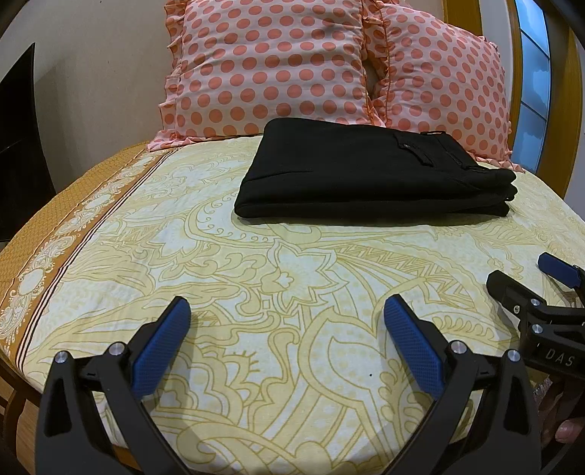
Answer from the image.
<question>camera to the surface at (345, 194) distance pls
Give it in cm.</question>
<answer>17.3 centimetres</answer>
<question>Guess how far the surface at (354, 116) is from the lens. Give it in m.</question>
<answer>0.415 metres</answer>
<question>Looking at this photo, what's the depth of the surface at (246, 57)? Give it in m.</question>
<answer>0.354 metres</answer>
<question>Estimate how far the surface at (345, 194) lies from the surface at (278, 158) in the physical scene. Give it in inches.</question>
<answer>3.2 inches</answer>
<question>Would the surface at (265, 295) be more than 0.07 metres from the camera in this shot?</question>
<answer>yes</answer>
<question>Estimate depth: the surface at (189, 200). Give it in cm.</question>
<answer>21.0 centimetres</answer>
